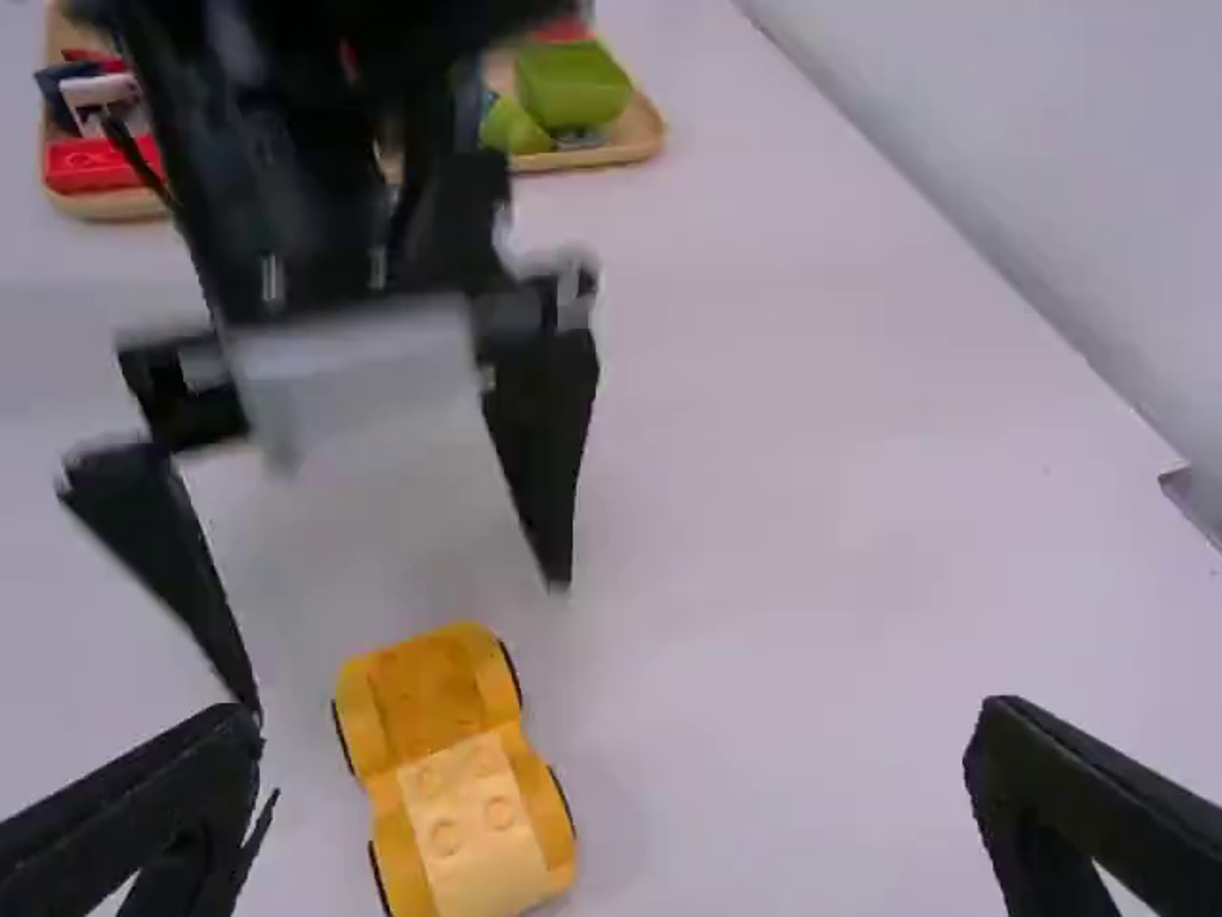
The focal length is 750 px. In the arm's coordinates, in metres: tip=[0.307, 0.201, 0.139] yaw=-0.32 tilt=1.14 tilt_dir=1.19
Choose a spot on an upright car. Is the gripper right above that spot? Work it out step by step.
Upright car: pixel (430, 690)
Going straight down, the gripper lands: below the picture
Error right in the picture ≈ -0.043 m
Error up in the picture ≈ 0.067 m
Picture right, in the arm's axes = (cos(yaw), sin(yaw)) = (cos(-0.32), sin(-0.32)) = (0.949, -0.315)
Picture up, in the arm's axes = (-sin(yaw), cos(yaw)) = (0.315, 0.949)
Move = error right × picture right + error up × picture up = -0.043 × (0.949, -0.315) + 0.067 × (0.315, 0.949) = (-0.020, 0.077) m
Target = tip + move = (0.307, 0.201) + (-0.020, 0.077) = (0.287, 0.278) m
Distance to move = √((-0.020)² + 0.077²) = 0.080 m
Lined up (within 0.02 m)? 0.080 ≥ 0.02, so no
